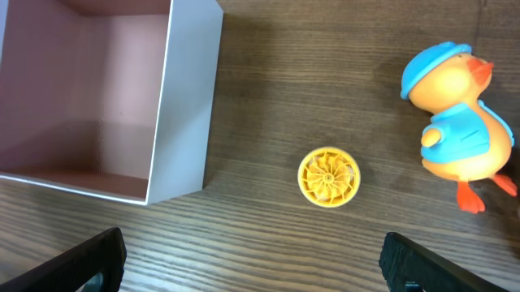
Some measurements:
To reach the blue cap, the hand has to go right.
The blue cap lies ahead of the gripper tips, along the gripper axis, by 0.13 m.
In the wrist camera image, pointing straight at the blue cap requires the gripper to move up.
